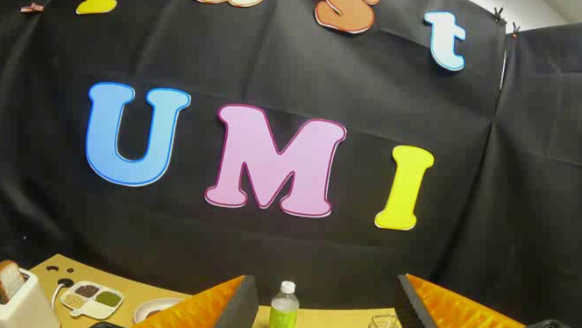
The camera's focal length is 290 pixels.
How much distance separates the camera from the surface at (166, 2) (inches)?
The camera is 26.8 in from the surface at (166, 2).

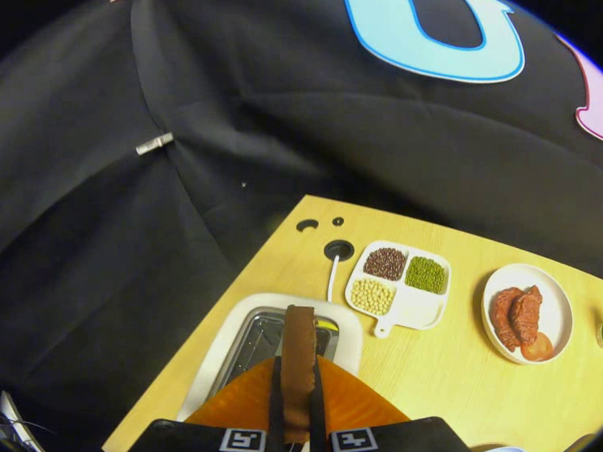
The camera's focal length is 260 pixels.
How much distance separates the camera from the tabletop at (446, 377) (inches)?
The camera is 9.4 in from the tabletop at (446, 377).

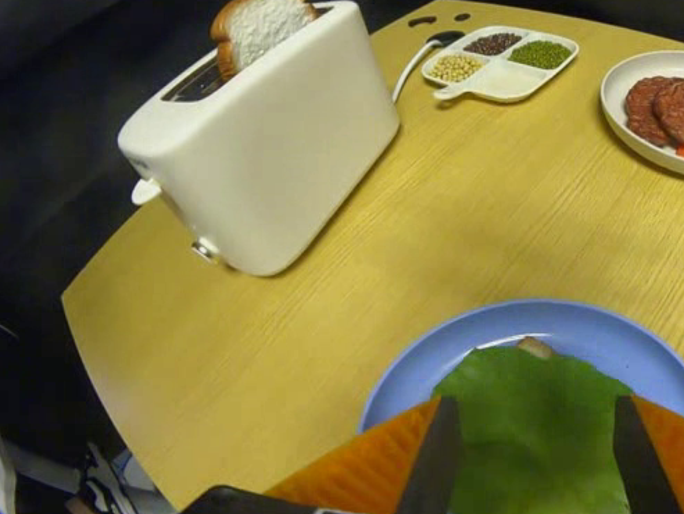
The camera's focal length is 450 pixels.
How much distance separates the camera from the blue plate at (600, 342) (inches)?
The camera is 8.6 in from the blue plate at (600, 342).

